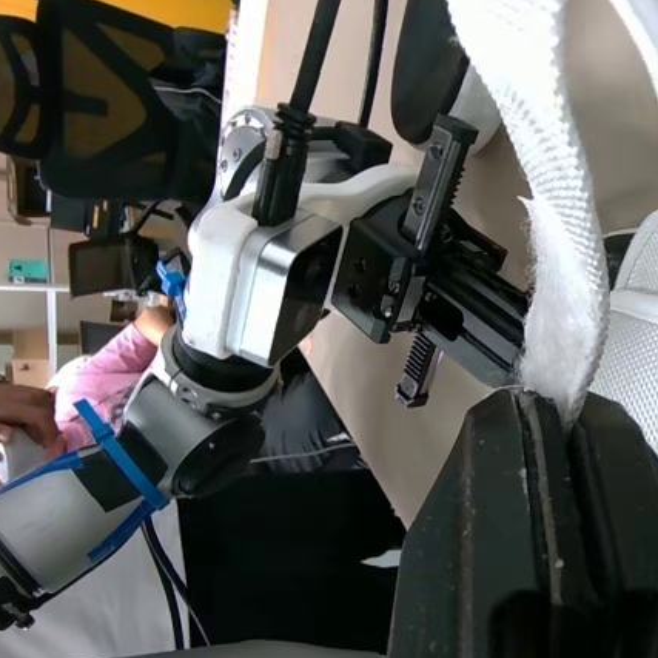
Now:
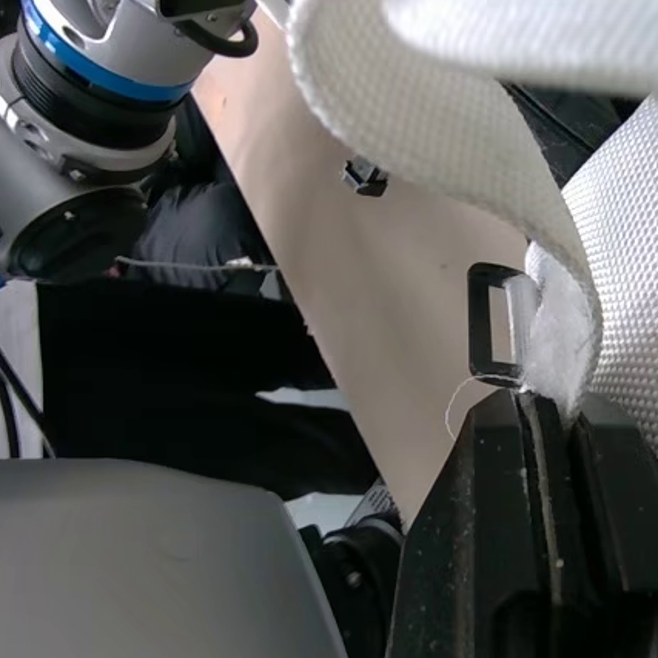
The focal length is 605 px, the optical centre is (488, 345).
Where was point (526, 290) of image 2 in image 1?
hidden
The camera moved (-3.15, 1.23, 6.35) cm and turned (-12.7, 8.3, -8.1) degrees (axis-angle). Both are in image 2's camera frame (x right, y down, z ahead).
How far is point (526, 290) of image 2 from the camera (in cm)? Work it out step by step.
In image 1: hidden, so can't triangulate
Depth by eye ≈ 10.9 cm
